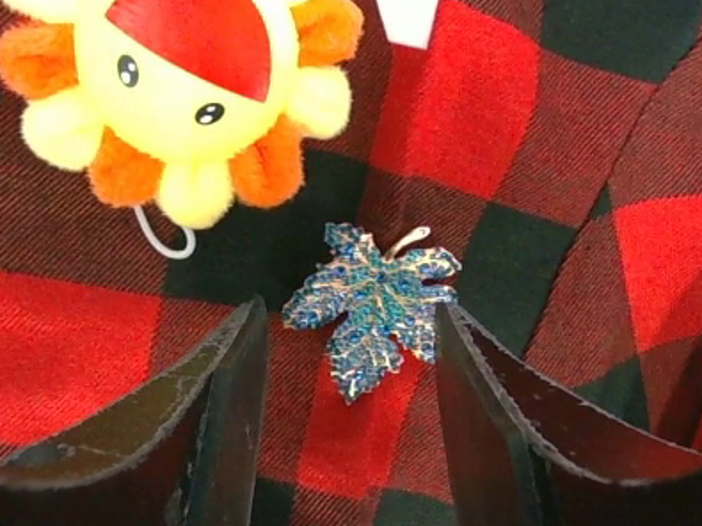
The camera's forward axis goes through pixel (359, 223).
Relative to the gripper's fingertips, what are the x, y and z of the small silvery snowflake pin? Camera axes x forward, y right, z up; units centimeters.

(0.4, 0.4, 0.7)

